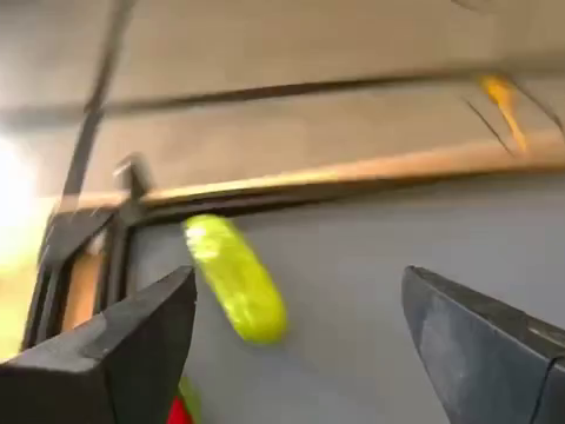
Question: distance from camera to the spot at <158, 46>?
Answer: 2047 mm

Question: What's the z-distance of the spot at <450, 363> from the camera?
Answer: 84 mm

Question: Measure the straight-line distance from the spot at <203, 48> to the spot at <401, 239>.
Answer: 1963 mm

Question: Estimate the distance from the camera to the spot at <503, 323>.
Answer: 72 mm

